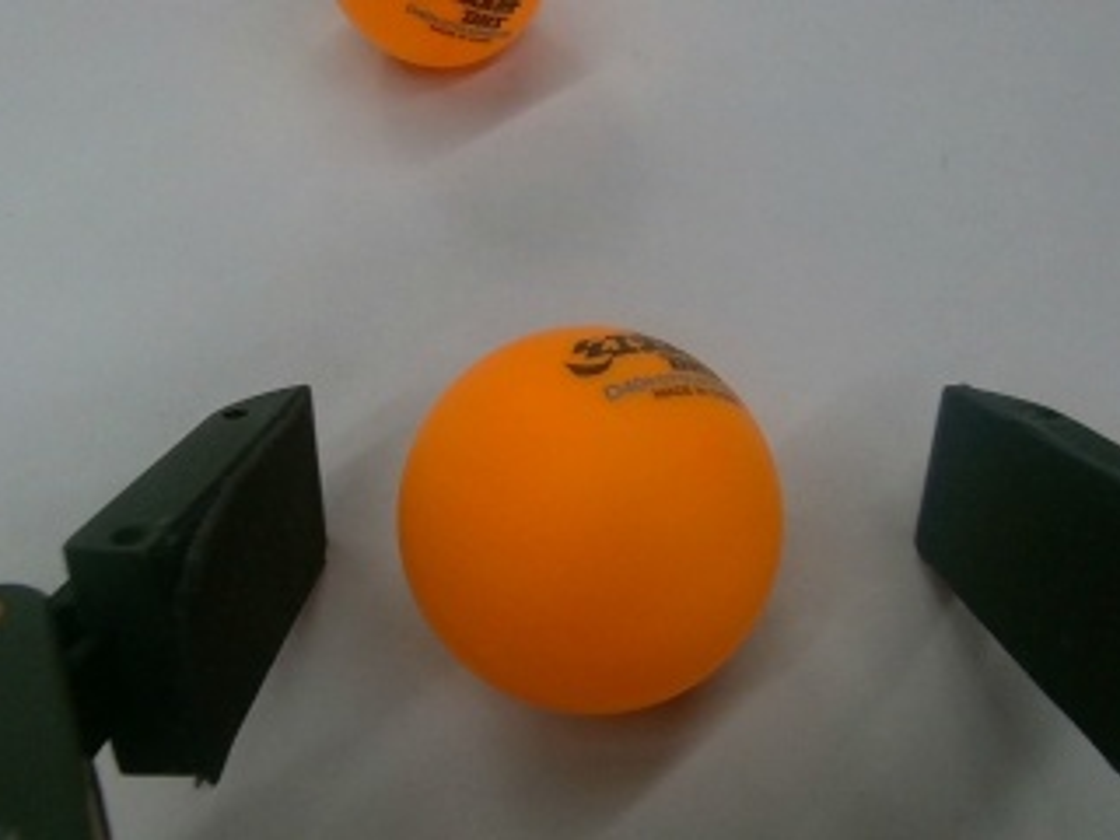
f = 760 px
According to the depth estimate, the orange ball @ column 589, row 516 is seven centimetres from the camera.
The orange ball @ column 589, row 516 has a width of four centimetres.
